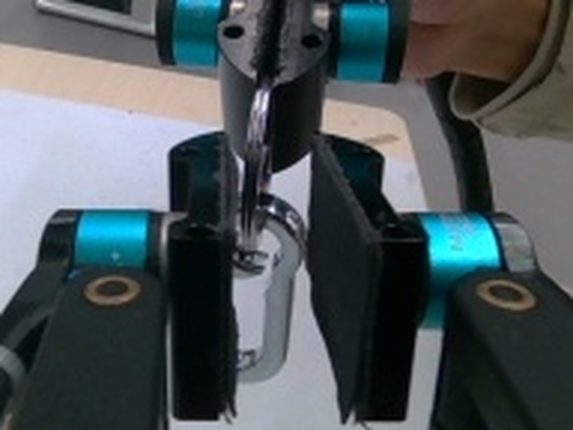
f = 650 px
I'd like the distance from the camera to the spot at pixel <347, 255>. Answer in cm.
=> Somewhere near 8.8 centimeters.
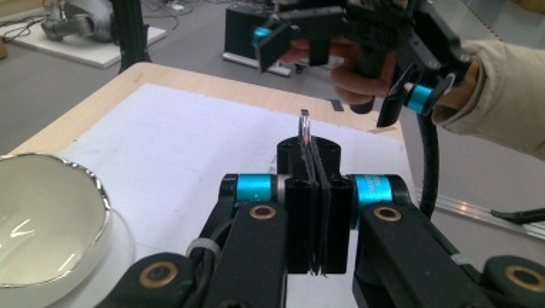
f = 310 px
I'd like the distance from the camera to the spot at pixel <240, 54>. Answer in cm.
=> Somewhere near 211.6 centimeters.
